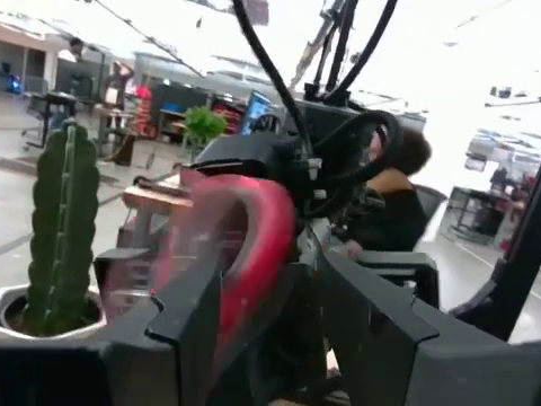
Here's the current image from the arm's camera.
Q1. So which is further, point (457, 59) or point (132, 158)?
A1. Point (132, 158).

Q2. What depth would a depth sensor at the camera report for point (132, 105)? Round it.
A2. ~17 feet.

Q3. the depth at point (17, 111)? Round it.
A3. ~17 feet.

